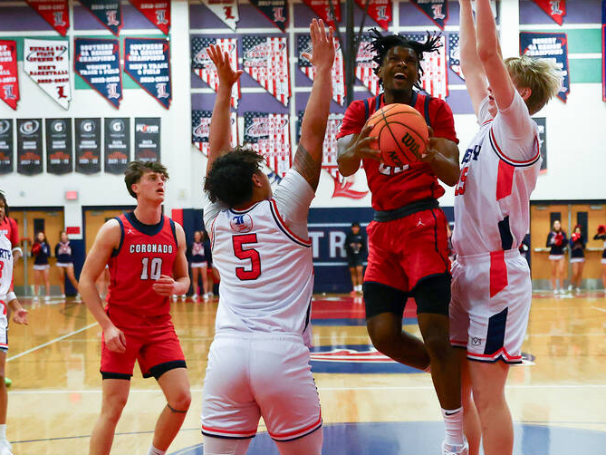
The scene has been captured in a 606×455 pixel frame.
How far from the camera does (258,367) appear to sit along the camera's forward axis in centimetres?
305

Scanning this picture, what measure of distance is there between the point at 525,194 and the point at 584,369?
5793 millimetres

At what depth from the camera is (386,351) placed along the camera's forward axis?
3.74 m

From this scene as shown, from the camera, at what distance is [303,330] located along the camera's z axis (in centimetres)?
322

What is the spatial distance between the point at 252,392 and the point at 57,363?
7453 millimetres

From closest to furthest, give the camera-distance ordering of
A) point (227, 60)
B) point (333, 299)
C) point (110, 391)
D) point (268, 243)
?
point (268, 243) < point (227, 60) < point (110, 391) < point (333, 299)

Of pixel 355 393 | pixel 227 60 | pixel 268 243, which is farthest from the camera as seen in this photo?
pixel 355 393

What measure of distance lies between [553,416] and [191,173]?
1574 centimetres

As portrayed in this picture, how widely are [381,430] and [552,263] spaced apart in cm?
1601

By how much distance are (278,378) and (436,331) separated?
35.1 inches

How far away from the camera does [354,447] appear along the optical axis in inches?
223

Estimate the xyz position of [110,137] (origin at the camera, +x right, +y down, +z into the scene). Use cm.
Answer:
(-479, -224, 2134)

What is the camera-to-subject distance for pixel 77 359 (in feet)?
33.5

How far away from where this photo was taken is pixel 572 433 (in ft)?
19.4

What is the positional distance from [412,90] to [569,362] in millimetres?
6410

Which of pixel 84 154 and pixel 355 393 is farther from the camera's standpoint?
pixel 84 154

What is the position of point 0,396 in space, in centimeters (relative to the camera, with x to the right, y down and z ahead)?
(-202, 113, 565)

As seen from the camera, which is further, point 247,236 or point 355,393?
point 355,393

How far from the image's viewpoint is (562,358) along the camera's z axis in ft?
31.5

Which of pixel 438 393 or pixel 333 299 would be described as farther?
pixel 333 299

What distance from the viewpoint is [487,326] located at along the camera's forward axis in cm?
355

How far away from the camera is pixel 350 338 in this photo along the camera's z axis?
11666mm

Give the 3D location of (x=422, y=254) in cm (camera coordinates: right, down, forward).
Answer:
(52, 12, 362)
